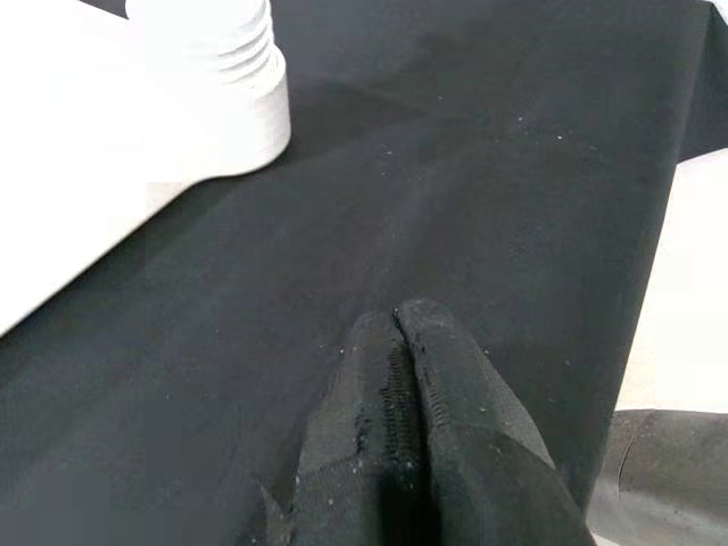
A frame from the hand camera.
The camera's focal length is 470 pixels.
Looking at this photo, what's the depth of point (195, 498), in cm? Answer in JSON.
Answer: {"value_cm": 12.5}
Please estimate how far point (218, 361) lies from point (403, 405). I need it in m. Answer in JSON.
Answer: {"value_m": 0.100}
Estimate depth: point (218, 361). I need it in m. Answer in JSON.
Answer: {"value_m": 0.148}
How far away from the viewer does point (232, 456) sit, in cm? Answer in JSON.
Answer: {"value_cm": 13.1}
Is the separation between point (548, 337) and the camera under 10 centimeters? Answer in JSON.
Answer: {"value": false}
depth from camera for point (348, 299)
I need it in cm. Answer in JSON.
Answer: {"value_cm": 16.3}
